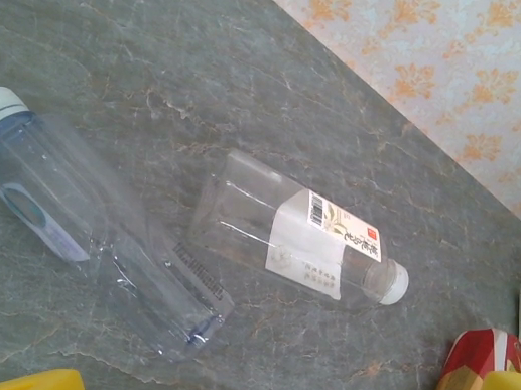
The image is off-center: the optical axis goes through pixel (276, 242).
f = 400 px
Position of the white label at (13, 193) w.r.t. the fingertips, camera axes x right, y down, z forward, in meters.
(-0.143, -0.061, 0.119)
